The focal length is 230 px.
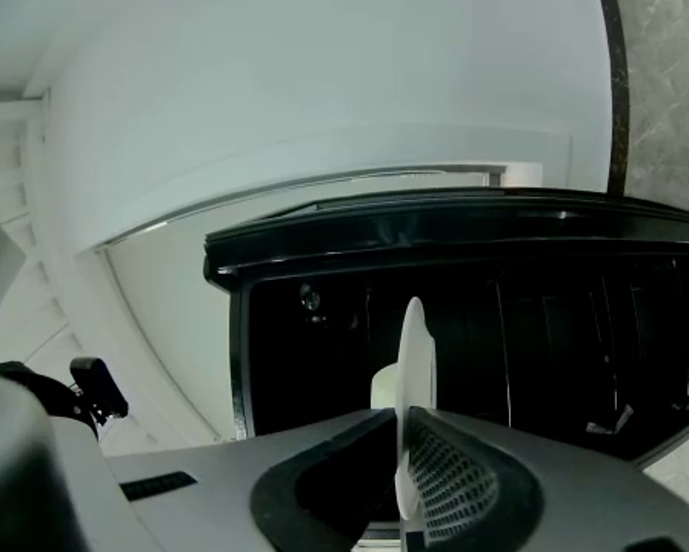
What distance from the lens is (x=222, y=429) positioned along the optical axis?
6.749 feet

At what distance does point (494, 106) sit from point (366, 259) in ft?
2.187

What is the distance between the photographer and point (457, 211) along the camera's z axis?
0.727 feet

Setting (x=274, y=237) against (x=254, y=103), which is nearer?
(x=274, y=237)

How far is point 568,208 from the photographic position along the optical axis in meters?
0.187

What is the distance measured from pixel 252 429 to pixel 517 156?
0.940 m

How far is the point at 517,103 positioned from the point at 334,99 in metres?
0.554

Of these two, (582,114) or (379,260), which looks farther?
(582,114)

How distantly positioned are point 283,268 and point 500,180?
103.7 centimetres

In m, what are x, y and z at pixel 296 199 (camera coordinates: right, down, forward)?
(-0.225, -0.345, 1.054)

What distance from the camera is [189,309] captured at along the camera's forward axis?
145.5cm

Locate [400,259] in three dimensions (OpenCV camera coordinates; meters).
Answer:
(0.068, -0.021, 0.278)

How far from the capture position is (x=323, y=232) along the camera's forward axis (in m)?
0.267

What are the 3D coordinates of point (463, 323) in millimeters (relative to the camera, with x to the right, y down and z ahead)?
(304, 124, 538)

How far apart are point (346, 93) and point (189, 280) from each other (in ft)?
4.328

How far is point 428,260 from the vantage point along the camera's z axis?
27.0 cm

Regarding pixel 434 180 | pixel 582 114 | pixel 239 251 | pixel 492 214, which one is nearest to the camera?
pixel 492 214

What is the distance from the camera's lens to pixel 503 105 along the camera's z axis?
502mm

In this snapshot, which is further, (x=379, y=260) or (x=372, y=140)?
(x=372, y=140)

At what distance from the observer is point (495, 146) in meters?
0.571

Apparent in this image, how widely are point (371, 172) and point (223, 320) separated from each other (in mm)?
1218

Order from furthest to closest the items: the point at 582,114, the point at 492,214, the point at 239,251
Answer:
1. the point at 582,114
2. the point at 239,251
3. the point at 492,214

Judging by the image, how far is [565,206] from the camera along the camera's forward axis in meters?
0.187
